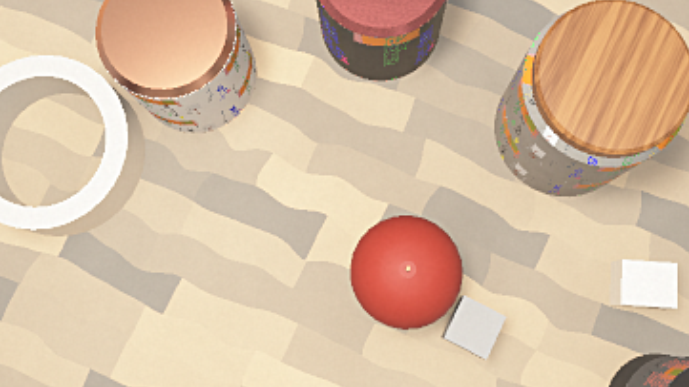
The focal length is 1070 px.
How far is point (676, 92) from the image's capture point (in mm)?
500

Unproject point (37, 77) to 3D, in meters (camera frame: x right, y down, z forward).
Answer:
(-0.178, -0.067, 0.614)

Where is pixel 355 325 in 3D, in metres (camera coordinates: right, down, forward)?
(0.007, 0.077, 0.639)

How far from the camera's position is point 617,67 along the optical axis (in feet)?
1.65

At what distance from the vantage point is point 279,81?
65.8 cm

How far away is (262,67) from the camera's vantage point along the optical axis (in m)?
0.66

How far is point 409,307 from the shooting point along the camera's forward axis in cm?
58.6

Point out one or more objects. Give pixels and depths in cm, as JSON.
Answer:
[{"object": "cube", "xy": [474, 326], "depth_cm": 61.1}, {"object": "block", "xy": [644, 285], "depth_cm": 60.7}, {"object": "jar", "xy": [594, 98], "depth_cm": 50.0}]

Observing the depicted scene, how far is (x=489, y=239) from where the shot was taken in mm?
643

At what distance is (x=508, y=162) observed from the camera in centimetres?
63.1

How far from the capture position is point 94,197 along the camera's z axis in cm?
60.3
